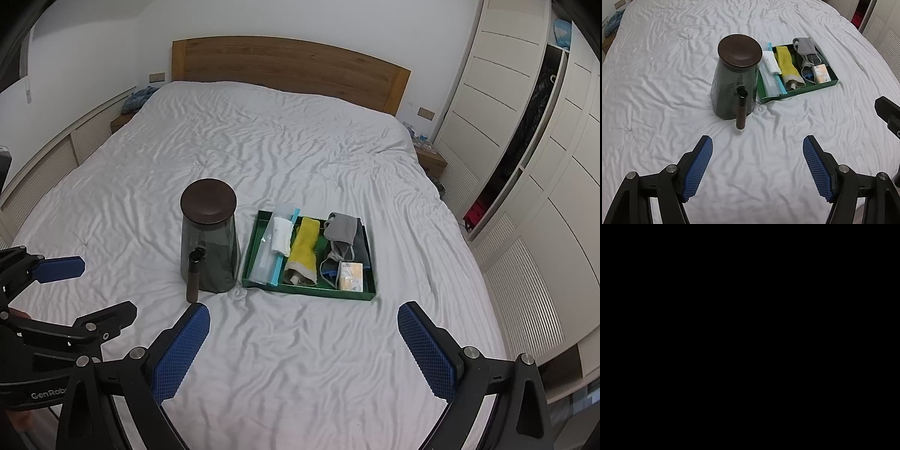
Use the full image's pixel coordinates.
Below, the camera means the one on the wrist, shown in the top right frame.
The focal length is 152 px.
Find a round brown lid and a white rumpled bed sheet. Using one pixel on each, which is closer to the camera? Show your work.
Round brown lid: at (739, 50), depth ≈ 27.8 cm
White rumpled bed sheet: at (662, 70), depth ≈ 52.8 cm
Depths: 27.8 < 52.8
Answer: round brown lid
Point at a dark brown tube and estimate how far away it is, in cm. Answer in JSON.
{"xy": [741, 111], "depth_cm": 32.9}
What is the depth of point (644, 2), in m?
0.846
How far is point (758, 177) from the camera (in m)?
0.347
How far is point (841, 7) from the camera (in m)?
1.363
